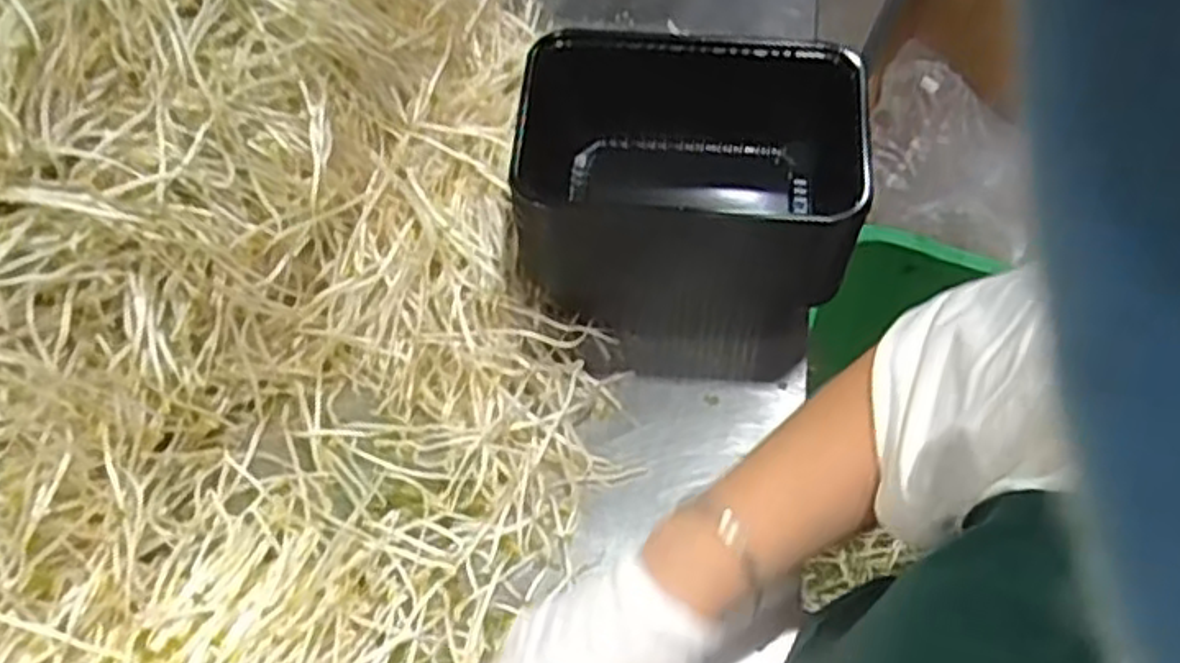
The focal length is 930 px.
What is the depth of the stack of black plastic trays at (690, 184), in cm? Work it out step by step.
Edges: (509, 195), (873, 195)
Real size ≈ 21.3 cm
Size in pixels = 873 − 509 = 364 px
Depth = focal length × real size / size in pixels = 930 × 21.3 / 364 = 54.4 cm
